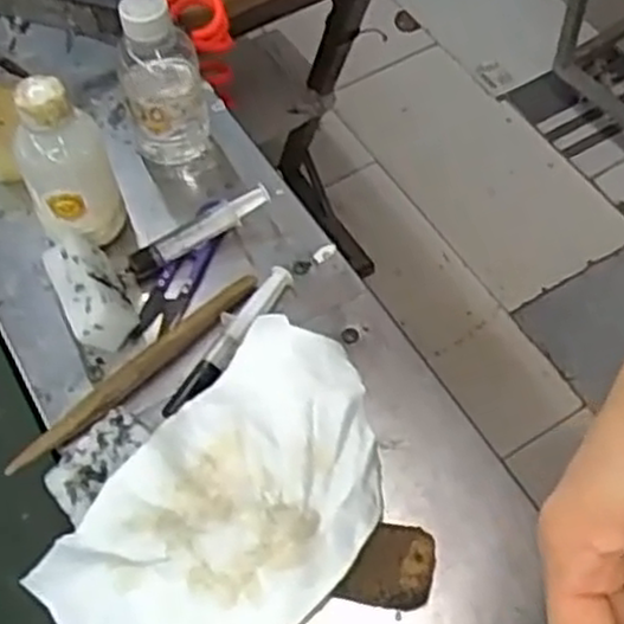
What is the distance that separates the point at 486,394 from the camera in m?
1.416

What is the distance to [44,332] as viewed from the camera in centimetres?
59.4

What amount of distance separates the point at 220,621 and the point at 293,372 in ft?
0.477

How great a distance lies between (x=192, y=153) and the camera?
664 mm

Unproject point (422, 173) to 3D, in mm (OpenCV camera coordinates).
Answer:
(221, -278, 1719)

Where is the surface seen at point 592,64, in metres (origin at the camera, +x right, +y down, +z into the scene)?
(0.562, -0.495, 1.702)

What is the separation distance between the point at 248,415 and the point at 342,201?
1.166 metres

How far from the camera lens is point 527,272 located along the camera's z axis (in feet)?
5.056

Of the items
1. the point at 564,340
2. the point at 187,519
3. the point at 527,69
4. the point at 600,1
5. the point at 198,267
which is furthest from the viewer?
the point at 527,69

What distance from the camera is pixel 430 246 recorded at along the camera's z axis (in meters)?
1.591

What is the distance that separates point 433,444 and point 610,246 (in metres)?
1.146

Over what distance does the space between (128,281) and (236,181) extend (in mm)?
118

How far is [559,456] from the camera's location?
134.1cm

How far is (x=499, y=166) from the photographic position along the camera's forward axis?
1.716 meters

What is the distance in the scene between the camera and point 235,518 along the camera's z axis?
48.6 cm

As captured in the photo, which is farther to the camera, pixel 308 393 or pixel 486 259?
pixel 486 259

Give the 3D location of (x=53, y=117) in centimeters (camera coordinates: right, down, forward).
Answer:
(-15.7, -11.9, 52.8)

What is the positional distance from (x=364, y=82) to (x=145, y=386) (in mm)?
1380

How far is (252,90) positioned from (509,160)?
2.167 ft

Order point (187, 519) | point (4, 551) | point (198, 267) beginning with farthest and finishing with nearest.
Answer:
point (198, 267) > point (4, 551) > point (187, 519)

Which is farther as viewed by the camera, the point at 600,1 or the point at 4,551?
the point at 600,1

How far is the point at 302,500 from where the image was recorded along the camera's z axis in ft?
1.595

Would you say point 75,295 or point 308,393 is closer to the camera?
point 308,393
